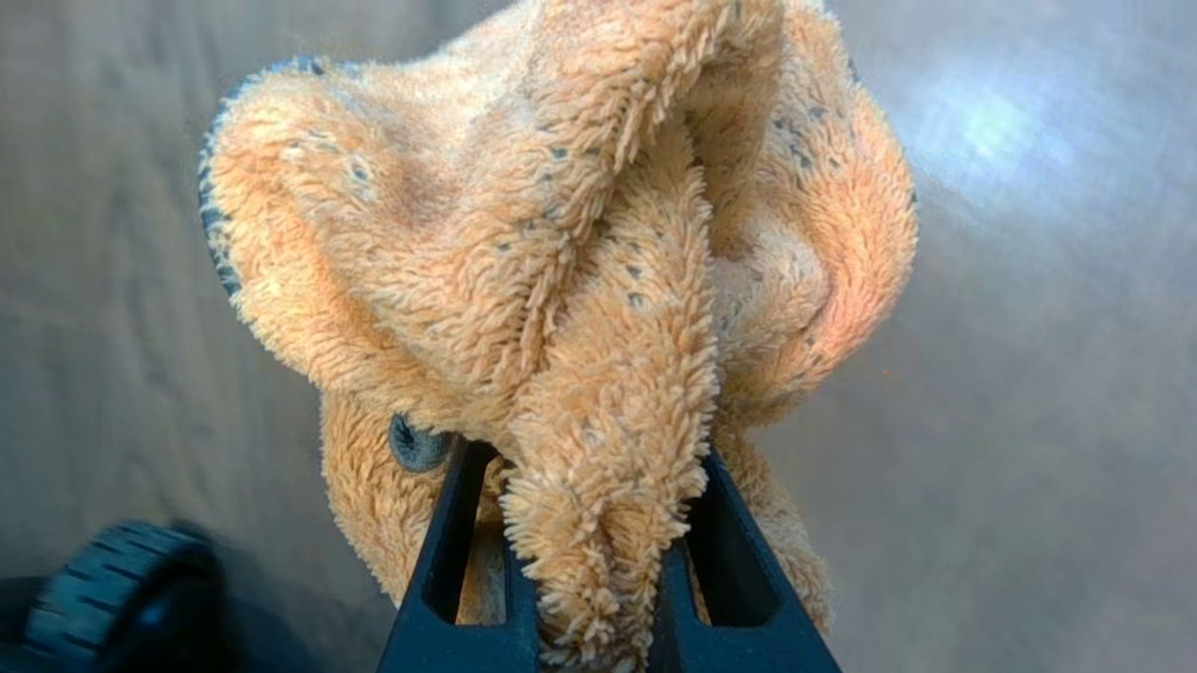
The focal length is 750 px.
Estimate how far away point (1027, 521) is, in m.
0.38
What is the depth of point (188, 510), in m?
0.55
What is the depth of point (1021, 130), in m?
0.32
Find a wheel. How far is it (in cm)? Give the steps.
Location: (139, 557)
Endpoints: (82, 549), (134, 617)
Apparent size = √((134 - 82)² + (617 - 549)²) = 86 px
Real size ≈ 5.6 cm
Depth = focal length × real size / apparent size = 750 × 5.6 / 86 = 48.8 cm
